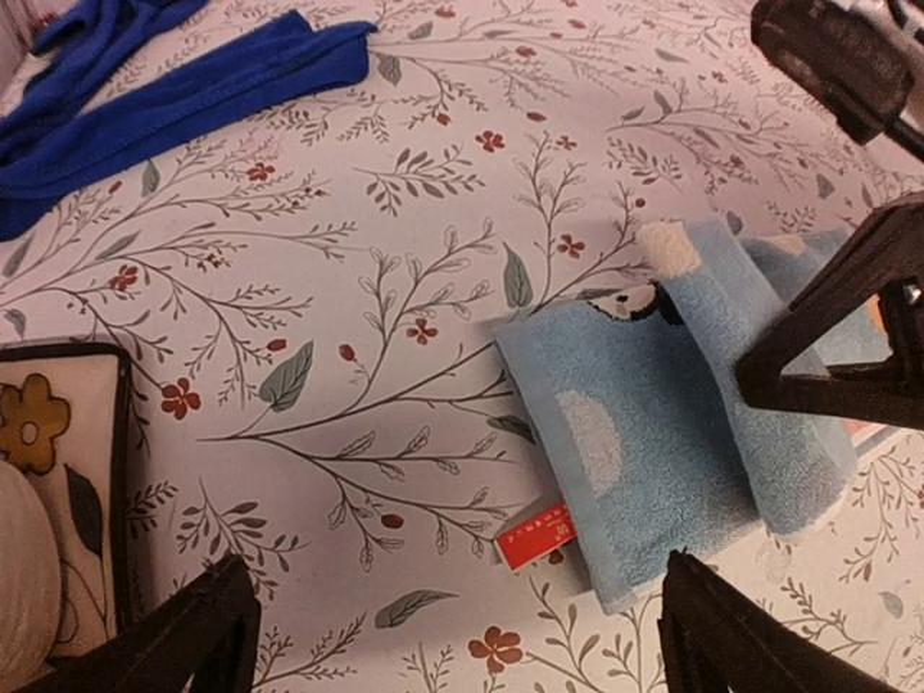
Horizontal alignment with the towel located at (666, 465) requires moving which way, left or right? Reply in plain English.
The lateral correction needed for the towel located at (666, 465) is to the right.
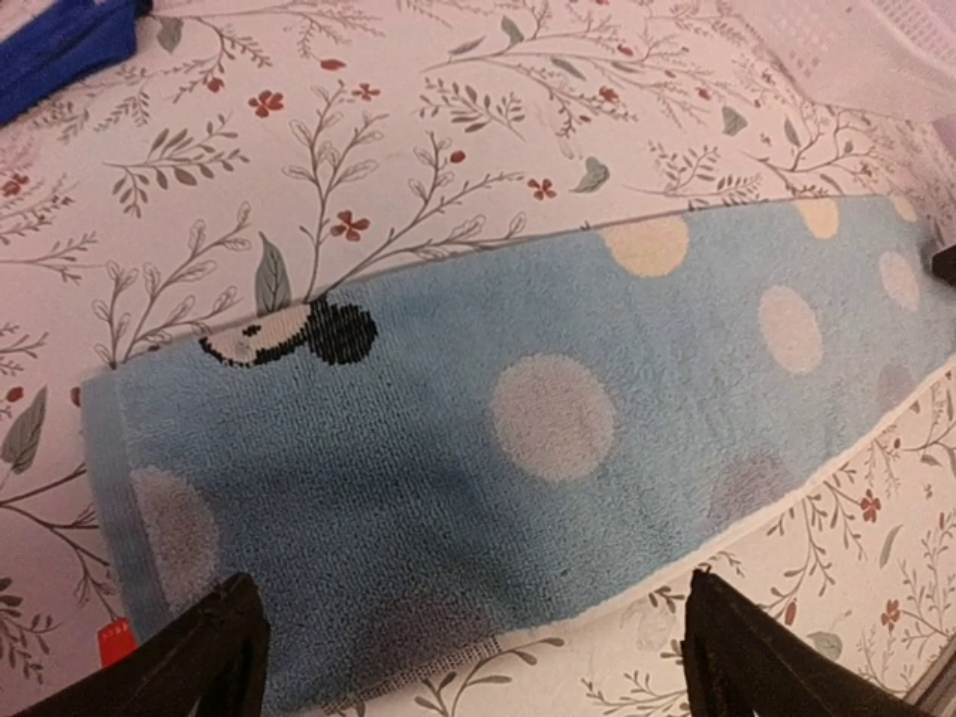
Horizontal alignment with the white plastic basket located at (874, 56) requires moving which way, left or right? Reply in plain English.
The lateral correction needed for the white plastic basket located at (874, 56) is to the right.
